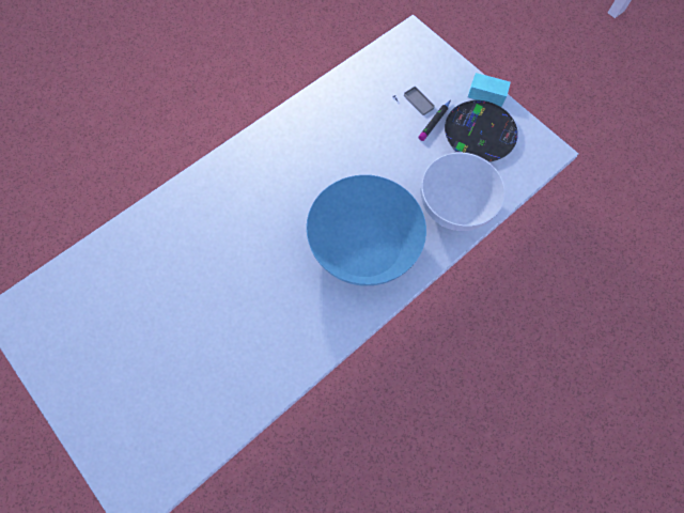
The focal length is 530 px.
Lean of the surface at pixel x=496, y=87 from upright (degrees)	89
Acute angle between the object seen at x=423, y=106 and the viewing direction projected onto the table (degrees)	40
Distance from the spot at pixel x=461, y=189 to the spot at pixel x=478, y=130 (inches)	7.1
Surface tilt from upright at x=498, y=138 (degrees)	90
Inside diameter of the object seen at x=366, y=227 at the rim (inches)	9.9
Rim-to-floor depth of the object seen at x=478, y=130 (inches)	0.5
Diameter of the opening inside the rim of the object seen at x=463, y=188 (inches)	7.0
